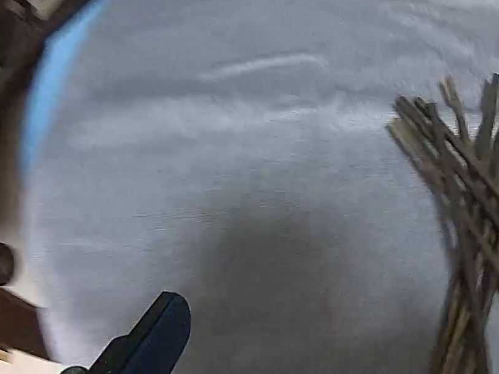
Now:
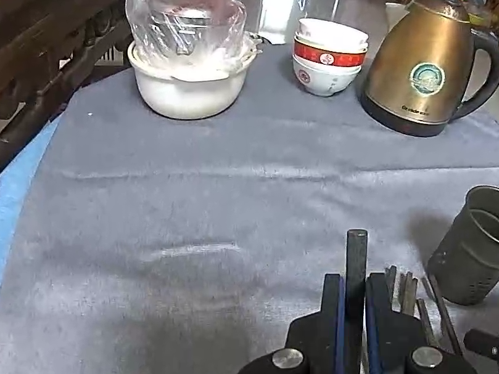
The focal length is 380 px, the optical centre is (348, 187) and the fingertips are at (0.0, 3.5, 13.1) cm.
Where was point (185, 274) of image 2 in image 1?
[254, 86]
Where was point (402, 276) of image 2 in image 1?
out of view
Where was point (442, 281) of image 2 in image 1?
out of view
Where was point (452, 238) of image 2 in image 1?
out of view
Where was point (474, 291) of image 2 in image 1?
out of view
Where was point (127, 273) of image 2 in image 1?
[187, 93]
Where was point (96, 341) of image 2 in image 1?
[147, 164]
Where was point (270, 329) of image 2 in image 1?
[356, 133]
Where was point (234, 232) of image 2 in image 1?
[310, 44]
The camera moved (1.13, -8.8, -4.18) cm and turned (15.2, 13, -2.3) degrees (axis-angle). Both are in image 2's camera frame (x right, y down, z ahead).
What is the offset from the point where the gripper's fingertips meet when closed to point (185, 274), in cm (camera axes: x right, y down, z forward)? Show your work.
Same point in image 1: (254, 86)
Lens distortion: too large to triangulate
Depth ≈ 31.3 cm
Right of the camera ≈ -14.7 cm
Down from the camera ≈ 7.8 cm
From the fingertips = (right, down, depth) - fingertips = (-14.7, 7.8, 31.3) - (0.0, 3.5, 13.1) = (-14.7, 4.3, 18.2) cm
Would the fingertips close on that exact spot? no
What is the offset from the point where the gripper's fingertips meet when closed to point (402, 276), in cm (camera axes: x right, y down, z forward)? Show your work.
Same point in image 1: out of view, so can't triangulate
Depth ≈ 37.8 cm
Right of the camera ≈ 5.5 cm
Down from the camera ≈ 9.1 cm
From the fingertips = (right, down, depth) - fingertips = (5.5, 9.1, 37.8) - (0.0, 3.5, 13.1) = (5.5, 5.6, 24.7) cm
Would the fingertips close on that exact spot? no
